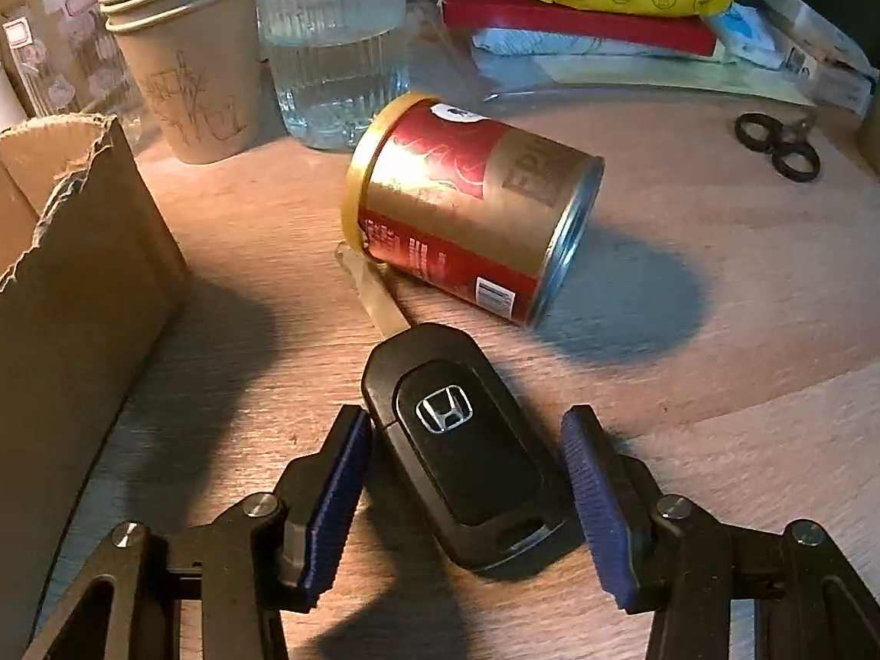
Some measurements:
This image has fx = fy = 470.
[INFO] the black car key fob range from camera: 10.3 centimetres
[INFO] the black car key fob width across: 3.2 centimetres
